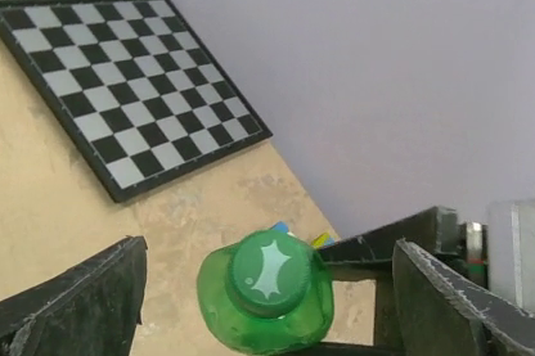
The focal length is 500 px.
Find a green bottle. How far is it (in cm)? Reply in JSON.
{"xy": [264, 285], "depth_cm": 17.3}
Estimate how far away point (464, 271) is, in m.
0.208
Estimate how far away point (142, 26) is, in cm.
77.9
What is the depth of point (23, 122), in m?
0.585
